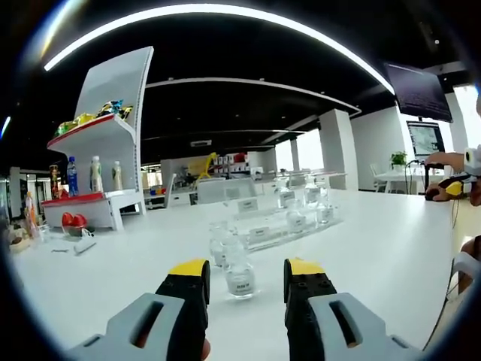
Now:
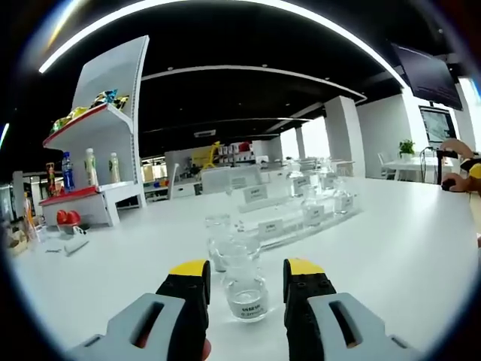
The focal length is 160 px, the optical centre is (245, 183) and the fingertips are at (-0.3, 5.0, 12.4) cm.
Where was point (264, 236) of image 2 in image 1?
[254, 240]
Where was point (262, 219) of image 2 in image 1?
[253, 227]
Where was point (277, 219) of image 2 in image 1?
[265, 226]
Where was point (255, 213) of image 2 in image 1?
[248, 221]
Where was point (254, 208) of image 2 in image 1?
[246, 217]
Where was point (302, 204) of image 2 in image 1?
[287, 215]
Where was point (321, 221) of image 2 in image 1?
[303, 229]
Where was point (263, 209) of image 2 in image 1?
[254, 218]
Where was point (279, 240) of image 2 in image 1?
[266, 243]
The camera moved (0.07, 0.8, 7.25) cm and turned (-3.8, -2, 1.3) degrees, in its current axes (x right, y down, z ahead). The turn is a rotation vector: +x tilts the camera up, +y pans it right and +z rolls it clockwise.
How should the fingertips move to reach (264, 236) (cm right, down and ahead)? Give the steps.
Match in image 1: (254, 240)
Lens distortion: small
Without the rotation = (254, 240) rotated by (3.8, 2, -1.3) degrees = (261, 228)
Parallax in y = 228 - 236 = -8 px, too small to triangulate
Estimated depth ≈ 28.0 cm
Right of the camera ≈ 3.5 cm
Down from the camera ≈ 9.8 cm
From the fingertips = (right, down, depth) - fingertips = (3.5, 9.8, 28.0) - (-0.3, 5.0, 12.4) = (3.8, 4.8, 15.6) cm
Between the fingers? no
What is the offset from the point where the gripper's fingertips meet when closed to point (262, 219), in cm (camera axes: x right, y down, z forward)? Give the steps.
Match in image 1: (253, 227)
Lens distortion: small
Without the rotation = (253, 227) rotated by (3.8, 2, -1.3) degrees = (259, 216)
Parallax in x = 259 - 262 = -3 px, too small to triangulate
Estimated depth ≈ 29.2 cm
Right of the camera ≈ 3.2 cm
Down from the camera ≈ 6.9 cm
From the fingertips = (right, down, depth) - fingertips = (3.2, 6.9, 29.2) - (-0.3, 5.0, 12.4) = (3.5, 1.9, 16.8) cm
Between the fingers? no
